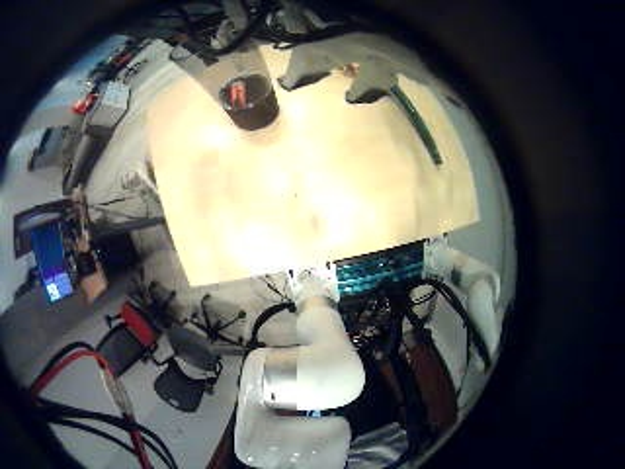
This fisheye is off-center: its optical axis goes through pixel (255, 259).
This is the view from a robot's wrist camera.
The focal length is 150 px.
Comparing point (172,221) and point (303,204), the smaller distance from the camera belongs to point (303,204).
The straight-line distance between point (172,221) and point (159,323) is 183.4cm.
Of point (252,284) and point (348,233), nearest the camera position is point (348,233).
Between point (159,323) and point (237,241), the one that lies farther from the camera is point (159,323).
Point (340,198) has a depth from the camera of 28.4cm.
